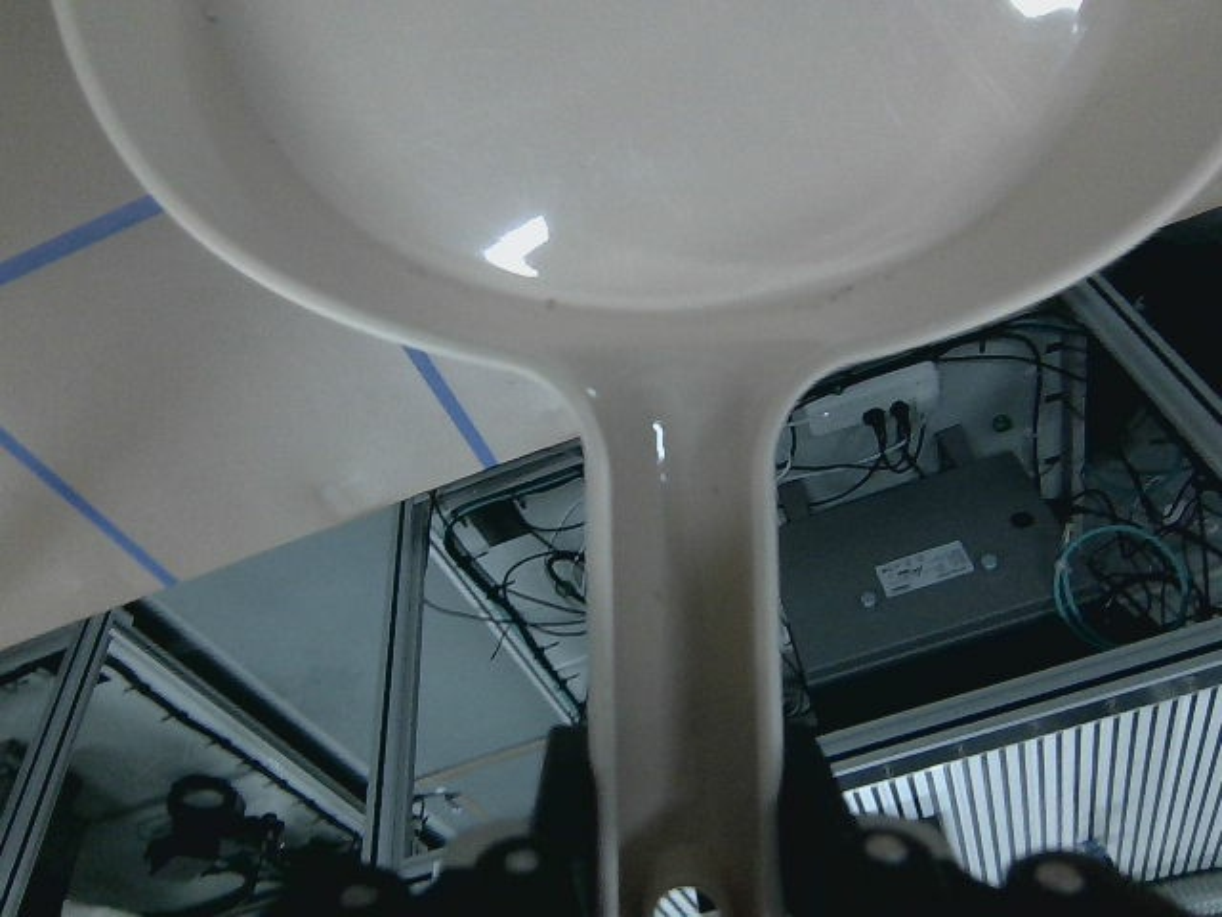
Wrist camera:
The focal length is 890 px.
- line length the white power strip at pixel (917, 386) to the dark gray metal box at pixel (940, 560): 0.282 m
